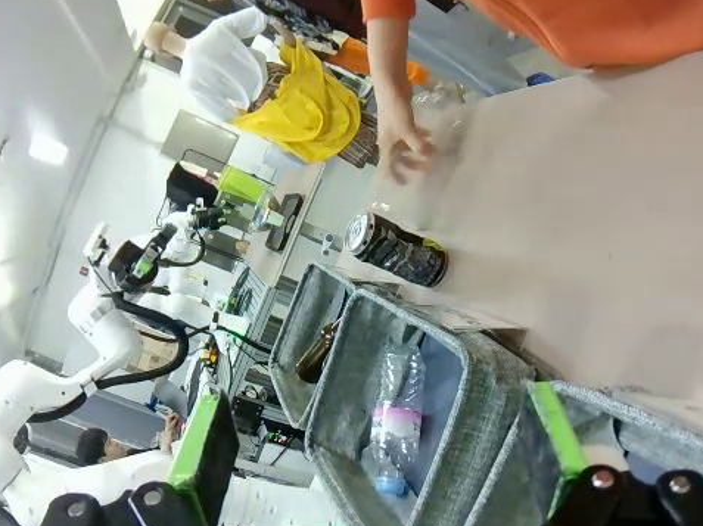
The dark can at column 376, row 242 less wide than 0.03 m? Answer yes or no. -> No
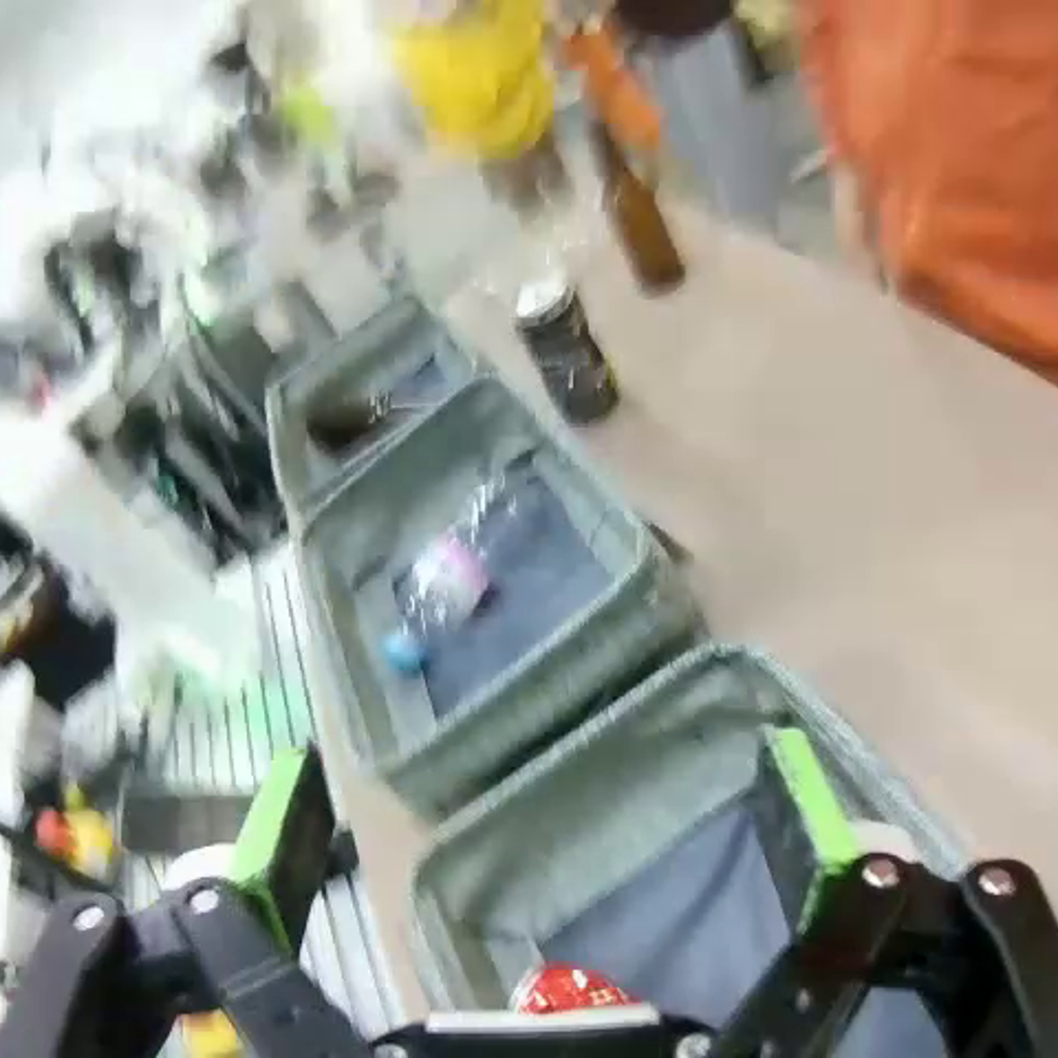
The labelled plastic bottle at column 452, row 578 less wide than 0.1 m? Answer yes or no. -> Yes
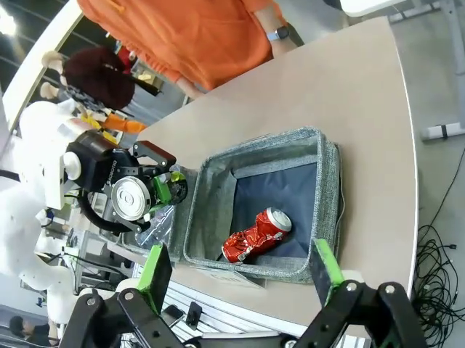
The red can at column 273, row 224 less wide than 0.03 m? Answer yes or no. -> No
